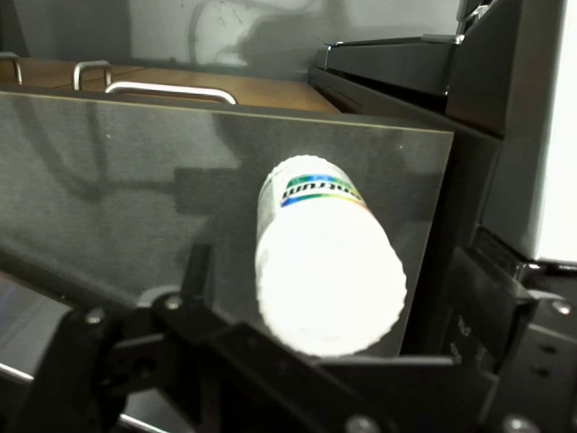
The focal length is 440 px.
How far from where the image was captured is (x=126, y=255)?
268mm

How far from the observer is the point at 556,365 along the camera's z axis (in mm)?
91

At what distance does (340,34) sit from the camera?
3.414 feet

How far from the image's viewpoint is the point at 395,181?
256 millimetres

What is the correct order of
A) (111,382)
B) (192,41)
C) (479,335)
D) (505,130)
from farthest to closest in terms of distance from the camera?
(192,41), (505,130), (479,335), (111,382)

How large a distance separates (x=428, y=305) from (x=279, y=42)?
899mm

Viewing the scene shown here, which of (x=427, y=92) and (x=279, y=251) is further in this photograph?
(x=427, y=92)

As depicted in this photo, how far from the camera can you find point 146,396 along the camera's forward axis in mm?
228

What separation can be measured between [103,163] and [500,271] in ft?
0.68

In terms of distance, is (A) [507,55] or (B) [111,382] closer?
(B) [111,382]

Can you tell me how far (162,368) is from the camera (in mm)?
112

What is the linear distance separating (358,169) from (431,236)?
64 mm

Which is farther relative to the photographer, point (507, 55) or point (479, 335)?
point (507, 55)

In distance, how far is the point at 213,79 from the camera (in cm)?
81.5

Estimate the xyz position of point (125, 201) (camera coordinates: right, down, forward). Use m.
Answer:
(-0.097, -0.009, 0.255)

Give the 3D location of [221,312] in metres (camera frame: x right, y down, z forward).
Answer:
(-0.044, 0.063, 0.285)

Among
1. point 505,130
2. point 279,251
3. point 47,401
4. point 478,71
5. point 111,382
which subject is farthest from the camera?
point 478,71

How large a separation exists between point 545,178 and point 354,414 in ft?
0.51

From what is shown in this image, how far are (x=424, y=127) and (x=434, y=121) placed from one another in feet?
0.18

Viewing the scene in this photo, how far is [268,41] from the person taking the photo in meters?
1.03

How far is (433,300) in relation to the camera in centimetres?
26.7

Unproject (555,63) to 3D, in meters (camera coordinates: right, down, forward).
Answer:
(0.106, -0.061, 0.186)

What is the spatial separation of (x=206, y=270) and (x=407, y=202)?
0.16 m
